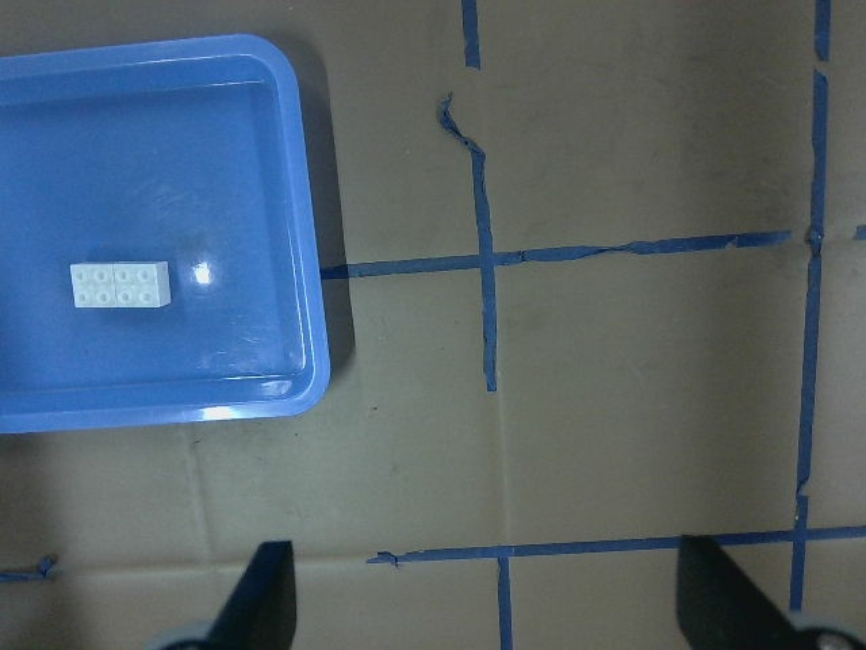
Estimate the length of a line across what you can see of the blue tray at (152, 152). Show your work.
Actual size ≈ 26.2 cm
Edge pixels: (142, 45), (166, 421)
Size in pixels = √((166 - 142)² + (421 - 45)²) = 377 px
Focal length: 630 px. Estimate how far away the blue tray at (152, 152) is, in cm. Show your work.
Depth = focal length × actual size / size in pixels = 630 × 26.2 / 377 = 43.8 cm
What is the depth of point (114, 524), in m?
0.52
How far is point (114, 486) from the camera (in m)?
0.51
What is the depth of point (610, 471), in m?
0.49
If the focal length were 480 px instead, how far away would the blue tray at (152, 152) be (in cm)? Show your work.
Depth = focal length × actual size / size in pixels = 480 × 26.2 / 377 = 33.4 cm
